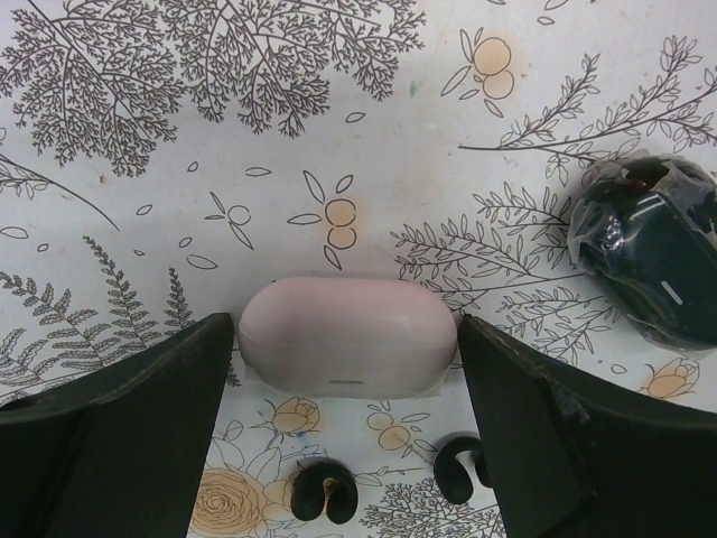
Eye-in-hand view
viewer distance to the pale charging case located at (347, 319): 126 millimetres
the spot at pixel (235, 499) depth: 182 millimetres
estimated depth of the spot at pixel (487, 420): 125 millimetres
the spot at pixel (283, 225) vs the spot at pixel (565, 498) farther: the spot at pixel (283, 225)
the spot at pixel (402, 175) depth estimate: 133 millimetres
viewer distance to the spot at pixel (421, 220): 138 millimetres
